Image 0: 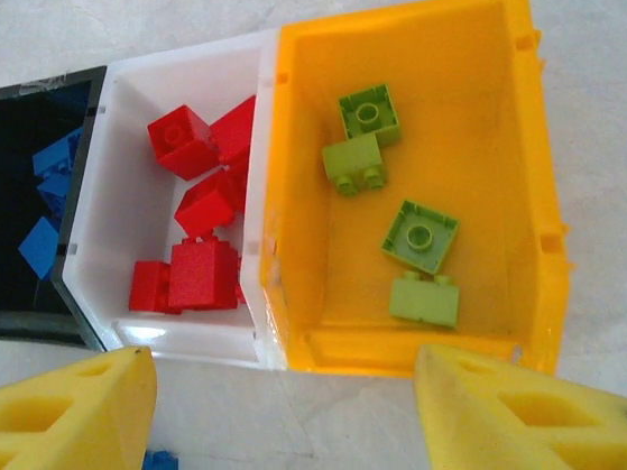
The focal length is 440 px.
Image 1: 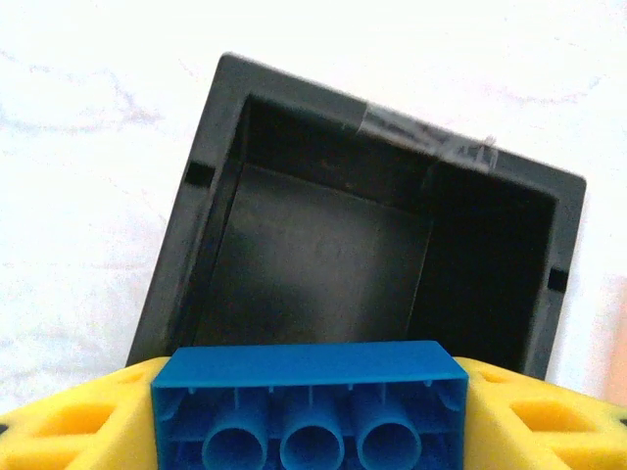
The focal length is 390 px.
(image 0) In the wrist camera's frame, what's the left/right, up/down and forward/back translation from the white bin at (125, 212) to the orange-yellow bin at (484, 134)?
right 0.217m, up 0.046m, back 0.022m
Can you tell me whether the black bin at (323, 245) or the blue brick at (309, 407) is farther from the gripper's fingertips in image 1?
the black bin
